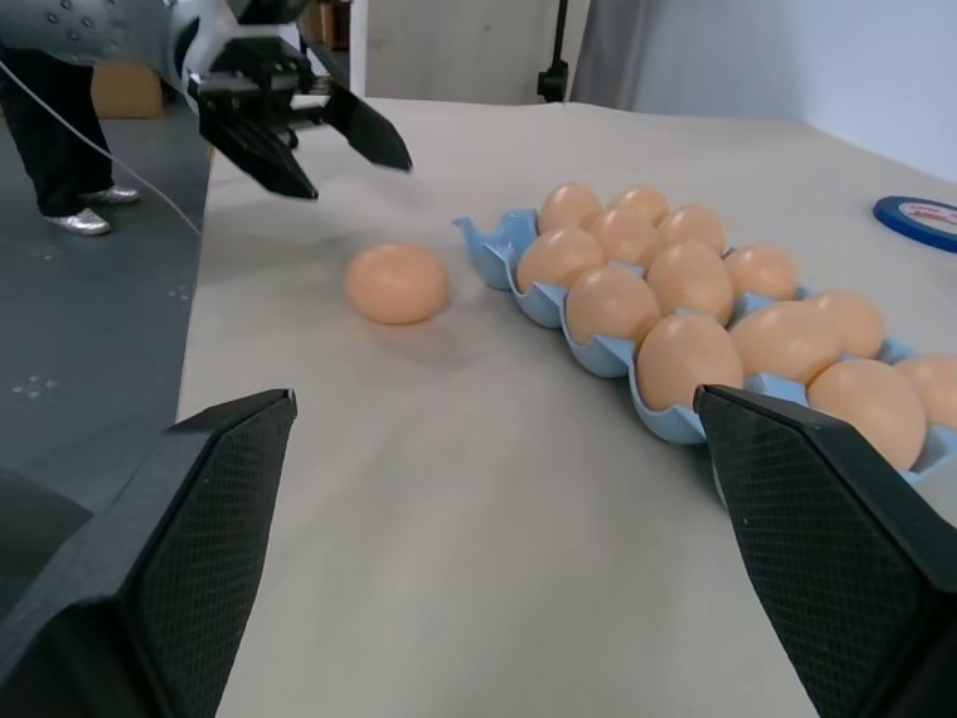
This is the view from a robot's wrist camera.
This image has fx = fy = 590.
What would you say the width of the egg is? 51 mm
